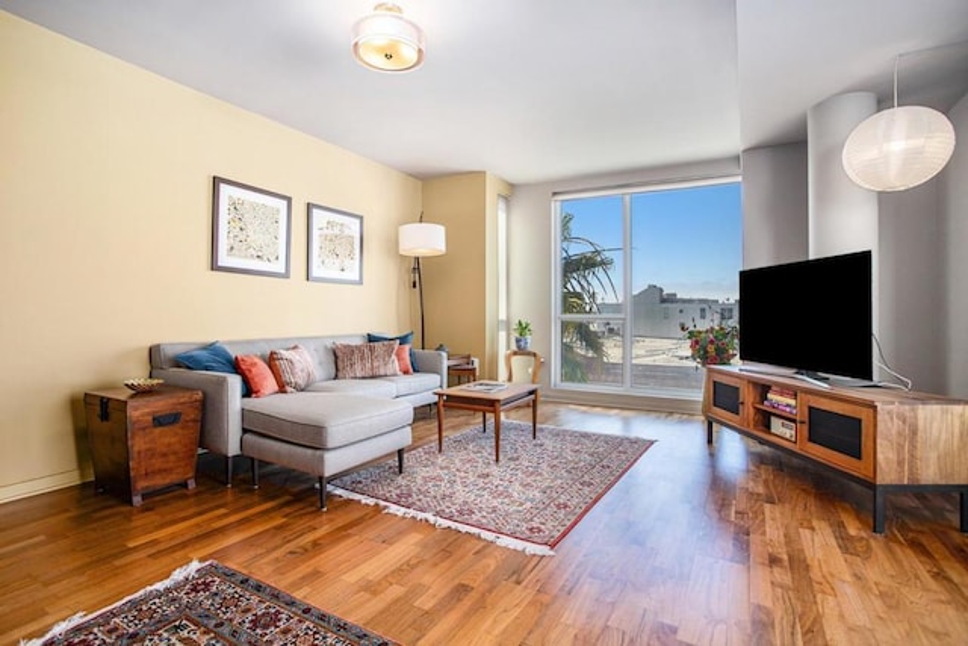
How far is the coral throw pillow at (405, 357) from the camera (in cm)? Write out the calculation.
Edges: (402, 344), (405, 375)
Physical span: about 29.9 cm
Span in pixels = sqrt((405 - 402)^2 + (375 - 344)^2) = 31 px
Focal length: about 480 px
Distance from the camera = focal length * physical span / span in pixels = 480 * 29.9 / 31 = 463.0 cm
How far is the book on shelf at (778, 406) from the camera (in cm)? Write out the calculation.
Edges: (763, 404), (796, 410)
Physical span: about 21.1 cm
Span in pixels = sqrt((796 - 763)^2 + (410 - 404)^2) = 34 px
Distance from the camera = focal length * physical span / span in pixels = 480 * 21.1 / 34 = 297.9 cm
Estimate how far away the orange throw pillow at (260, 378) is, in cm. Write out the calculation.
Edges: (246, 354), (267, 396)
Physical span: about 31.9 cm
Span in pixels = sqrt((267 - 246)^2 + (396 - 354)^2) = 47 px
Distance from the camera = focal length * physical span / span in pixels = 480 * 31.9 / 47 = 325.8 cm
